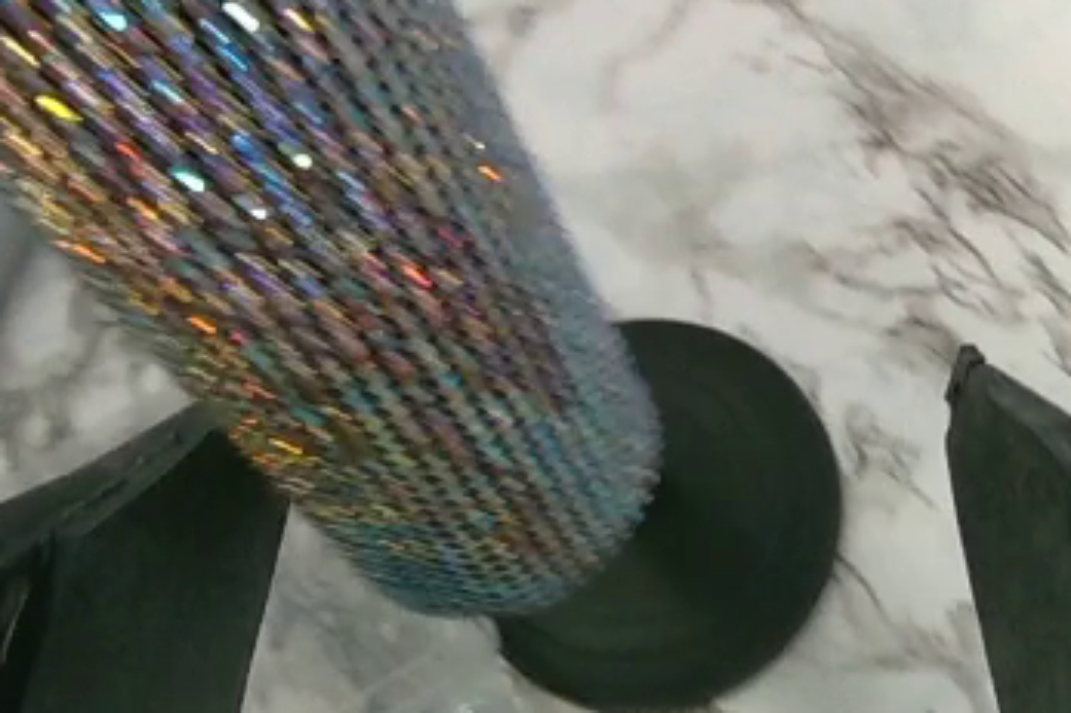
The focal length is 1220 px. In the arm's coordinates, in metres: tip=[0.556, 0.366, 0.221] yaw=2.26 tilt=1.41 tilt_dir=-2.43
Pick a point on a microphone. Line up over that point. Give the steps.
Microphone: pixel (199, 13)
Going straight down, the gripper lands at: (619, 395)
Gap right in the picture ≈ -0.016 m
Gap up in the picture ≈ -0.002 m
Picture right, in the arm's axes = (cos(yaw), sin(yaw)) = (cos(2.26), sin(2.26)) = (-0.636, 0.772)
Picture up, in the arm's axes = (-sin(yaw), cos(yaw)) = (-0.772, -0.636)
Move = gap right × picture right + gap up × picture up = -0.016 × (-0.636, 0.772) + (-0.002) × (-0.772, -0.636) = (0.012, -0.011) m
New position = tip + move = (0.556, 0.366) + (0.012, -0.011) = (0.568, 0.355) m
Length of the move = √(0.012² + (-0.011)²) = 0.016 m
Lined up before moving (within 0.02 m)? 0.016 < 0.02, so yes
